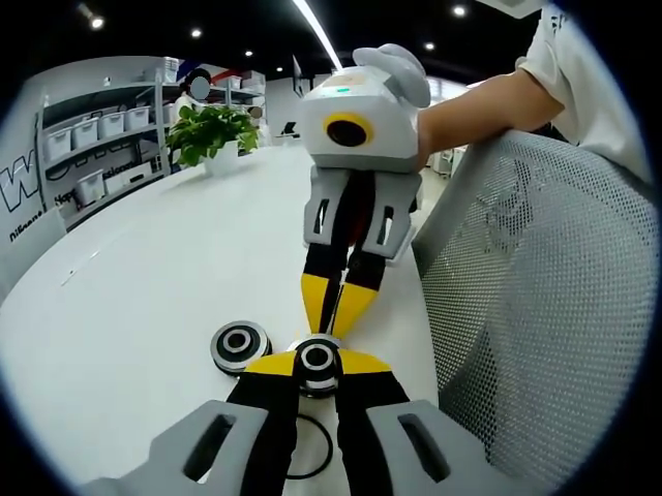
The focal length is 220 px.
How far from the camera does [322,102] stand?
0.09 metres

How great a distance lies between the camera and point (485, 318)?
144mm

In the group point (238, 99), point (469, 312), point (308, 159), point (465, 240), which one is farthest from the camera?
point (238, 99)

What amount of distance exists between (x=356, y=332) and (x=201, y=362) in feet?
0.40

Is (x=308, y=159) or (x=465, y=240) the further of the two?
(x=308, y=159)

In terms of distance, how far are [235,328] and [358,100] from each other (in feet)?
0.51

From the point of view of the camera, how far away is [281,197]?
43.6 centimetres

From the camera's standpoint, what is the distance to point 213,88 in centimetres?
222.9

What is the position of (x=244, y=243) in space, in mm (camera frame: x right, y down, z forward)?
(-108, -11, 278)

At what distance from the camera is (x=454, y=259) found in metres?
0.21

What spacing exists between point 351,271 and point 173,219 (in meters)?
0.41

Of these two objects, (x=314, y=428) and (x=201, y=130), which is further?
(x=201, y=130)

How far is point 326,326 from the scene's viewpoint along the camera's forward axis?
0.492 ft

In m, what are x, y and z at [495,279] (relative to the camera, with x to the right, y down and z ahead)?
(0.150, 0.025, 0.150)

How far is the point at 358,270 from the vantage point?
140mm

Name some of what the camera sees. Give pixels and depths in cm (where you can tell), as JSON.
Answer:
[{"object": "loose rubber ring", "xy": [322, 456]}, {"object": "clamped wheel", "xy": [318, 358], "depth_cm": 12.3}]

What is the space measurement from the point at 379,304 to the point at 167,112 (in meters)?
2.88

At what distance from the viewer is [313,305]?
147 mm
